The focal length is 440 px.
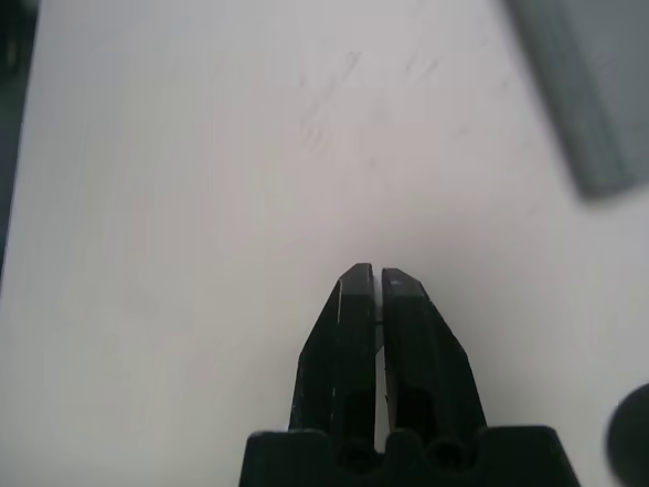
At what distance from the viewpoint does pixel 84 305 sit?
0.179 metres

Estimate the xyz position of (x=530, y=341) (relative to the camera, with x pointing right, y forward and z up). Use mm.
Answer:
(90, 188, -43)

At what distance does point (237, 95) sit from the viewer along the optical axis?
17.7cm

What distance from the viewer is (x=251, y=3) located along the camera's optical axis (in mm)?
174

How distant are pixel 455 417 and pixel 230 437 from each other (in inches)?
5.47

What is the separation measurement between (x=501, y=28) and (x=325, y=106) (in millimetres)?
80

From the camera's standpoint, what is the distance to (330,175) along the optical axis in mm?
180

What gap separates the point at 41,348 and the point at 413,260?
15.9 centimetres

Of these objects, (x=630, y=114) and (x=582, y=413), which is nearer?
(x=630, y=114)

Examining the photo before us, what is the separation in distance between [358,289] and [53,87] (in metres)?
0.151

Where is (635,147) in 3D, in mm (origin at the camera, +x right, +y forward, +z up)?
(116, 160, 36)

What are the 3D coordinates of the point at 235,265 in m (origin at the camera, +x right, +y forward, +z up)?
(-0.037, 0.181, -0.009)

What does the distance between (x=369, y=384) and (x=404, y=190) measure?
0.373 ft

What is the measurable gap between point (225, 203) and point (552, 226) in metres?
0.139

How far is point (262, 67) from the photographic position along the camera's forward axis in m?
0.176

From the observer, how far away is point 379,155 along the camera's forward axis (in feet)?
0.591

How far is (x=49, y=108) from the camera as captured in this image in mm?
173

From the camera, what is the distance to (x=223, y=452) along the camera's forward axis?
0.186 metres

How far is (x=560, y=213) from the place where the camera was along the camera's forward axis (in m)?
0.184

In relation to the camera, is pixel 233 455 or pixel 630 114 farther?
pixel 233 455
